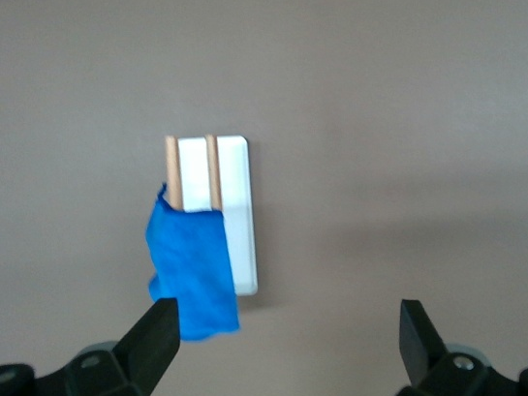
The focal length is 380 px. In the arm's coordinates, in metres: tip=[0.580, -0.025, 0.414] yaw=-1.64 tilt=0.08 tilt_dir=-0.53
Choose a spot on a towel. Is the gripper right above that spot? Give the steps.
Towel: pixel (186, 241)
Spot straight below the gripper: (298, 215)
Error right in the image ≈ -0.126 m
Error up in the image ≈ -0.011 m
Image right, in the arm's axes = (cos(yaw), sin(yaw)) = (cos(-1.64), sin(-1.64)) = (-0.069, -0.998)
Image up, in the arm's axes = (-sin(yaw), cos(yaw)) = (0.998, -0.069)
Move = error right × image right + error up × image up = -0.126 × (-0.069, -0.998) + (-0.011) × (0.998, -0.069) = (-0.002, 0.127) m
Goal = tip + move = (0.580, -0.025) + (-0.002, 0.127) = (0.578, 0.102) m
Distance to move = √((-0.002)² + 0.127²) = 0.127 m
Lined up (within 0.02 m)? 0.127 ≥ 0.02, so no
